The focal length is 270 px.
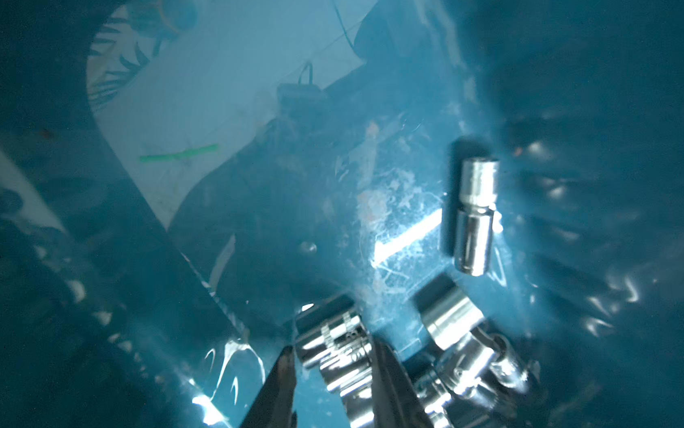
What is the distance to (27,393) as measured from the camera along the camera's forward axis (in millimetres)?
70

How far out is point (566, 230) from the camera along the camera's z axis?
84 millimetres

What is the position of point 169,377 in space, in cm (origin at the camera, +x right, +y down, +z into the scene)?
(-6.4, 5.7, 10.2)

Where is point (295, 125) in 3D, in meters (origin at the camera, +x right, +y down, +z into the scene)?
(-0.015, -0.026, 0.084)

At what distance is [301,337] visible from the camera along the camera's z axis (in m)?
0.103

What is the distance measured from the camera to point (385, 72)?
83 mm

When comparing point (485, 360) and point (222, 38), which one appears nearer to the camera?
point (222, 38)

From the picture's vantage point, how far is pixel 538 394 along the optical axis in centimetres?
12.0

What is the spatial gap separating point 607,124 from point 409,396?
0.074 metres

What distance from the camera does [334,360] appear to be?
0.324 ft

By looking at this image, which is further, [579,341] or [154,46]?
[579,341]

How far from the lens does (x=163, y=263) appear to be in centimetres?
9.1

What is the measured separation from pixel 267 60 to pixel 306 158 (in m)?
0.029

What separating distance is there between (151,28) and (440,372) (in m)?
0.143

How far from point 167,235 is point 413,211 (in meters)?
0.083

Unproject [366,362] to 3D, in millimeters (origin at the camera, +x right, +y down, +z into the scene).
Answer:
(9, 49, 100)

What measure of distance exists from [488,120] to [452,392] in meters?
0.095

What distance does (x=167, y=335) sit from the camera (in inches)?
3.87

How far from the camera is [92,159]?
0.079 meters

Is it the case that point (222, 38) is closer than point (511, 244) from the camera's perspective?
Yes
